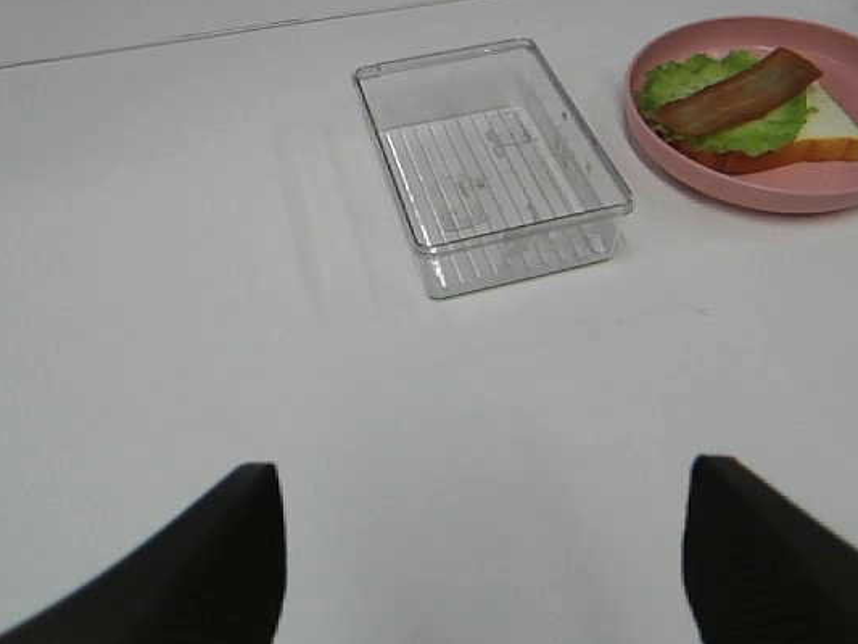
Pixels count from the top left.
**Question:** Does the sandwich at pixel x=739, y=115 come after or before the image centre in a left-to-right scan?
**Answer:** after

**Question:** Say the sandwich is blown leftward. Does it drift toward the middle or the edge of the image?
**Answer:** the middle

